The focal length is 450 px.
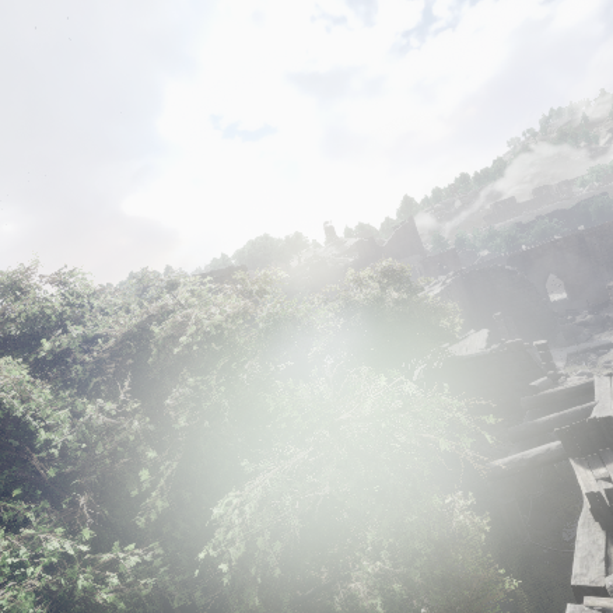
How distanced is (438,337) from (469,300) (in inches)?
748

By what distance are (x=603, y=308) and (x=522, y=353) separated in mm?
26568

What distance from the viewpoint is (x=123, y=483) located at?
6.04 meters

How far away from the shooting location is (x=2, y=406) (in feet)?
15.6

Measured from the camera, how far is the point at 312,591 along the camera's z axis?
5014 millimetres

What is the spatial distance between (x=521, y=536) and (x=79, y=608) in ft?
34.3

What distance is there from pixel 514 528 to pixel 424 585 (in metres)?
7.21

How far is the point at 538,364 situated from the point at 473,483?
616cm

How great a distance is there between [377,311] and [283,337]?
596 inches

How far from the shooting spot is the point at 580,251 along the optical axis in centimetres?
4103

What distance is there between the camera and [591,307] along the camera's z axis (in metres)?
40.4

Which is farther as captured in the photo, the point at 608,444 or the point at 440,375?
the point at 440,375

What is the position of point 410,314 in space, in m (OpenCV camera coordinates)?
(4.00, 0.29, 16.99)

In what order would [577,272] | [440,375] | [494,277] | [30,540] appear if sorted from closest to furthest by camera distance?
[30,540]
[440,375]
[494,277]
[577,272]

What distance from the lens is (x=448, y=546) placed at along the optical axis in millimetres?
5539

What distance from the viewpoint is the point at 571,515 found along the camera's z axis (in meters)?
12.1

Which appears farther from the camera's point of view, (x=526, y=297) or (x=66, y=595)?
(x=526, y=297)

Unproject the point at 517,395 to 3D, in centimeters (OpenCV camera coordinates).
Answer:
(870, 366, 1831)

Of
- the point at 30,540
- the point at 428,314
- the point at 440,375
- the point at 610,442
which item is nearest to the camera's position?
the point at 30,540

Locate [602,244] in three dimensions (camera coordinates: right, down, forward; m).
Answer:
(26.75, -5.61, 39.75)

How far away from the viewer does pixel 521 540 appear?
35.1ft

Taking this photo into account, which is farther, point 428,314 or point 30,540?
point 428,314

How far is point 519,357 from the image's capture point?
707 inches
